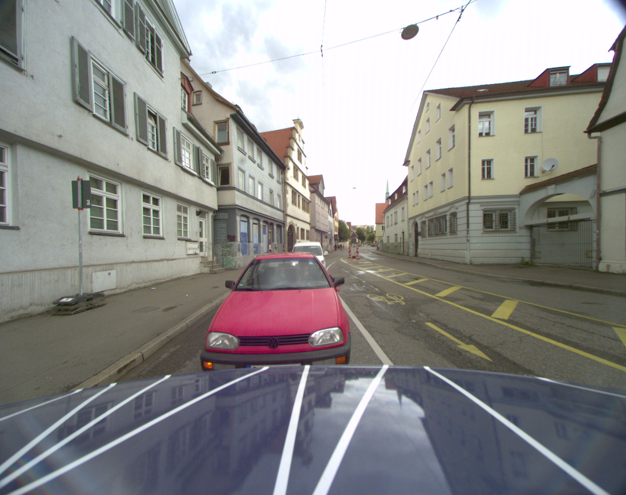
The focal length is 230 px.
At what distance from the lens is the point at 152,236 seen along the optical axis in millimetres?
8629

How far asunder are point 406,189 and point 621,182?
813 inches

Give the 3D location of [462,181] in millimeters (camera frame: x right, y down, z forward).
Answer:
(10157, -4449, 16098)

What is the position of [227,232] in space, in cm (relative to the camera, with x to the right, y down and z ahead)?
(-525, -91, 1408)

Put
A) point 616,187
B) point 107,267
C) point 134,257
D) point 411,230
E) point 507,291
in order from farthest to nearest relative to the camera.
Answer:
point 411,230 → point 616,187 → point 507,291 → point 134,257 → point 107,267

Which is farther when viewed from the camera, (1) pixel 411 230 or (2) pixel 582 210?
(1) pixel 411 230

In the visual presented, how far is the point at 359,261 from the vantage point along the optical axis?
71.3ft

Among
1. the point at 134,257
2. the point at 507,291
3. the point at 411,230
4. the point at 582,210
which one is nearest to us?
the point at 134,257

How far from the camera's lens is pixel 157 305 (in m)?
6.12

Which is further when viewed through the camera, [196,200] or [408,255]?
[408,255]

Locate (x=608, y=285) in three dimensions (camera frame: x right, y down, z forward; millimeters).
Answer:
(10502, 1371, 8523)

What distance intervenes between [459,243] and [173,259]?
1776cm

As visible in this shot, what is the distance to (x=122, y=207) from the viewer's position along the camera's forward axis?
713cm

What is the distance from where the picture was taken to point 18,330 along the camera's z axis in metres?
4.31

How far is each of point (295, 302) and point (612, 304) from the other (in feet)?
29.7

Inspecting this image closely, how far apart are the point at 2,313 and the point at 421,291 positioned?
33.6 ft

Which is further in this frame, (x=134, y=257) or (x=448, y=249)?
(x=448, y=249)

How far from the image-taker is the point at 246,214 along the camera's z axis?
50.4 ft

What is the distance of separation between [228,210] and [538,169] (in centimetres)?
1974

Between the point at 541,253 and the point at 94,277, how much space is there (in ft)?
74.1

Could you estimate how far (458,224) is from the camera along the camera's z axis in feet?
55.2

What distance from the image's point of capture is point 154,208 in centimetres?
896

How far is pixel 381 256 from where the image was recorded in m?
29.3
